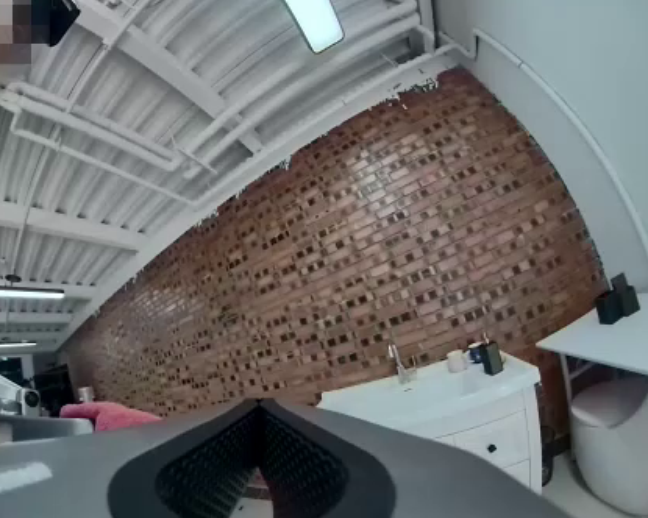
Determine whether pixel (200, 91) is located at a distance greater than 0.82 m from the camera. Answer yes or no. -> yes
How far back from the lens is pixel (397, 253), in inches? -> 55.9
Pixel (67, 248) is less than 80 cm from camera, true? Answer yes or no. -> no
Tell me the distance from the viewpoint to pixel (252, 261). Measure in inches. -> 67.8
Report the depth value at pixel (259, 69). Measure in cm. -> 142.1
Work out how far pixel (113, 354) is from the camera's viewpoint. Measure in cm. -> 222.9
